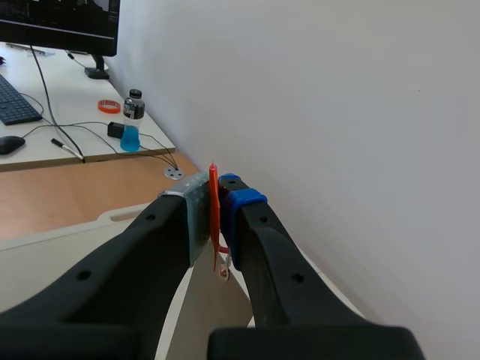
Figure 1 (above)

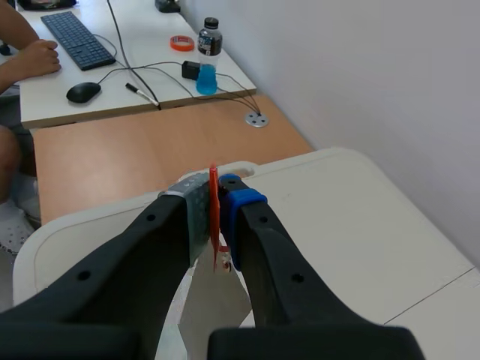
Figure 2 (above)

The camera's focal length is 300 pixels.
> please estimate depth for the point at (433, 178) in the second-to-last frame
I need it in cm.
53.1
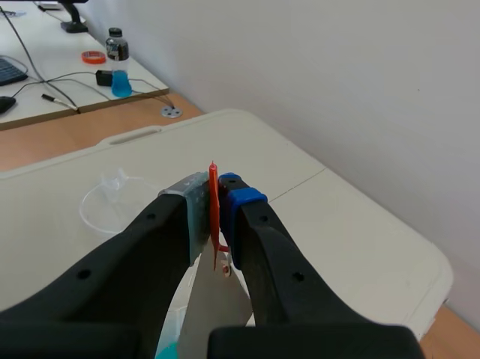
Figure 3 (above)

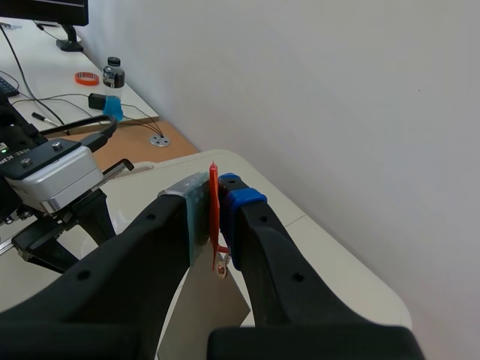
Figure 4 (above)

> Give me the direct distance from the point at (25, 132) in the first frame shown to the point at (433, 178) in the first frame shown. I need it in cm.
117.3
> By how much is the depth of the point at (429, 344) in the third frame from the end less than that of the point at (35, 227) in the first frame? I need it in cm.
38.6
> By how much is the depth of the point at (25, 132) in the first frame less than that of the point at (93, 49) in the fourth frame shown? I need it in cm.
53.8
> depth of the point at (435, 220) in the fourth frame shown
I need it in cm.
57.9
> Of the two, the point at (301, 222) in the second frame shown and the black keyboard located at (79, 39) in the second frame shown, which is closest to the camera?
point at (301, 222) in the second frame shown
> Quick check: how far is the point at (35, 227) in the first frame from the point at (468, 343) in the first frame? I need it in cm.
95.8
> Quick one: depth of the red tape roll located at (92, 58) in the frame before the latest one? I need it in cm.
119.9
